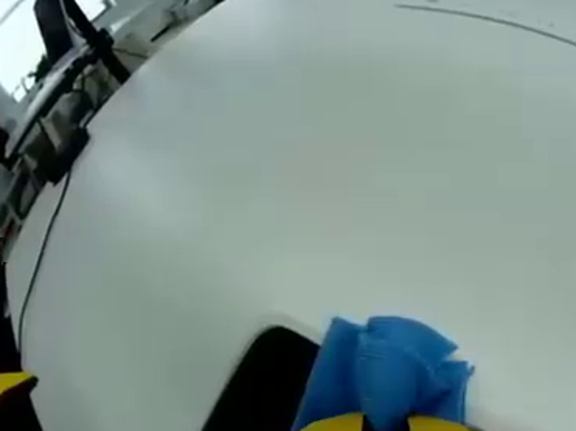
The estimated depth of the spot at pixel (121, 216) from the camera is 28.1 centimetres.
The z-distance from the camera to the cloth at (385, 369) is 9.7 centimetres.
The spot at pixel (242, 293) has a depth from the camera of 18.0 centimetres.
